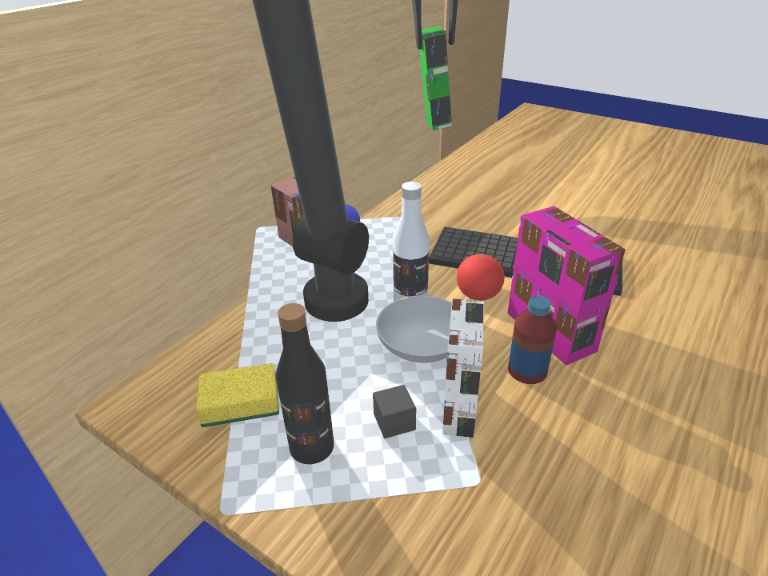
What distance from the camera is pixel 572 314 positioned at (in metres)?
0.820

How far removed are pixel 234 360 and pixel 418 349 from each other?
293 millimetres

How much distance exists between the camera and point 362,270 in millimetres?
1092

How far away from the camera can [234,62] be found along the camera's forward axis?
1.241 m

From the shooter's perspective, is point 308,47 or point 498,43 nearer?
point 308,47

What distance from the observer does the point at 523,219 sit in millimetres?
859

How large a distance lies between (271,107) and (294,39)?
73.4 centimetres

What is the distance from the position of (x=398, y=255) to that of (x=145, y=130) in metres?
0.596

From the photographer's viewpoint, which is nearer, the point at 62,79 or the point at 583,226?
the point at 583,226

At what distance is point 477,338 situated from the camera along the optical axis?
677 mm

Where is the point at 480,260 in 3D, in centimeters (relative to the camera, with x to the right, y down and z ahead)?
(16.7, -4.8, 97.3)

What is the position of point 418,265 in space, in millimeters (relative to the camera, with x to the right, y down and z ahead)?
(56, -37, 919)

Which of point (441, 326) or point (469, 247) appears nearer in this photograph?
point (441, 326)

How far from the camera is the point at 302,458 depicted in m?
0.727

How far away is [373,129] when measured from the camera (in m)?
1.765

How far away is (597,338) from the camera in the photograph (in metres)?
0.870

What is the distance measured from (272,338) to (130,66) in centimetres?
58.7
